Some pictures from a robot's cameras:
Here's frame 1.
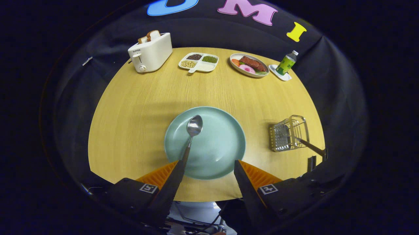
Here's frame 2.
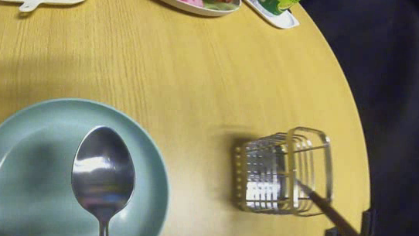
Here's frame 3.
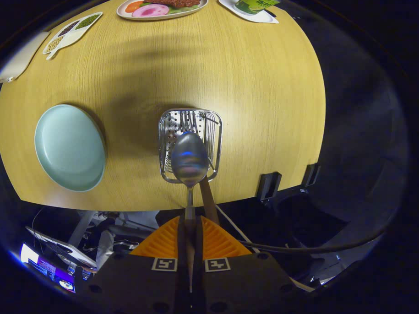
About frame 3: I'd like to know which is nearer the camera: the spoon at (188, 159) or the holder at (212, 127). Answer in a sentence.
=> It's the spoon.
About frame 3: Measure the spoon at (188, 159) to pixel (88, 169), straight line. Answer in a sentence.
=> It's about 0.259 meters.
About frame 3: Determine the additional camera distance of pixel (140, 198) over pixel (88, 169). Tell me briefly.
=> 0.072 meters farther.
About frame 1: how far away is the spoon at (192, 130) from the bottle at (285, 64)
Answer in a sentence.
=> It's about 0.565 meters.
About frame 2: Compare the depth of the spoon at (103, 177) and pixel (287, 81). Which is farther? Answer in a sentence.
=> My answer is pixel (287, 81).
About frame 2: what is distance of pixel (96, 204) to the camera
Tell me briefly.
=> About 0.130 meters from the camera.
